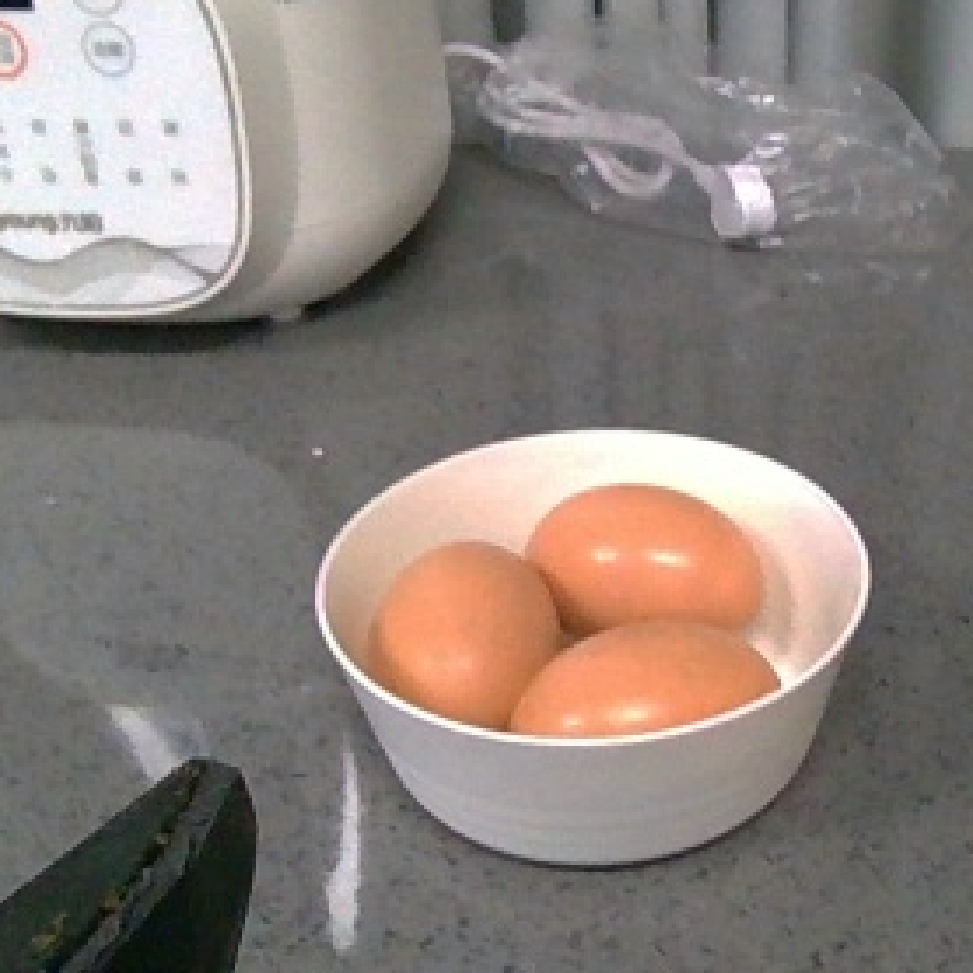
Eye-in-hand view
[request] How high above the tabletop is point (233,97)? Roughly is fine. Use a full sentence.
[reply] Measured up from the tabletop, point (233,97) is at 0.10 metres.
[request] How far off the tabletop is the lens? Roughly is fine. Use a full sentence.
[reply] The lens's height over the tabletop is 0.22 metres.
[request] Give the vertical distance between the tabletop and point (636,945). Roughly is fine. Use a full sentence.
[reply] Relative to the tabletop, the height of point (636,945) is 0.00 metres.
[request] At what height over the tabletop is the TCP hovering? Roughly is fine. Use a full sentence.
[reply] To bring its tips level with the tabletop, the hand must descend 0.15 metres.
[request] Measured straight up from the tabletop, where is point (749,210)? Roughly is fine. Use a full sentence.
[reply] Relative to the tabletop, the height of point (749,210) is 0.02 metres.
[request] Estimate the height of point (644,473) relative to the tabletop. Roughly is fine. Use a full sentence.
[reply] Relative to the tabletop, the height of point (644,473) is 0.04 metres.
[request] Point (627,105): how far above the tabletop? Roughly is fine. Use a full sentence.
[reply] Relative to the tabletop, the height of point (627,105) is 0.04 metres.
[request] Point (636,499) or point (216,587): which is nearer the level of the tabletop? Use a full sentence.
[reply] The one that's lower is point (216,587).
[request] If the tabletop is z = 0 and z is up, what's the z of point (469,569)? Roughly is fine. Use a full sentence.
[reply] Measured up from the tabletop, point (469,569) is at 0.04 metres.
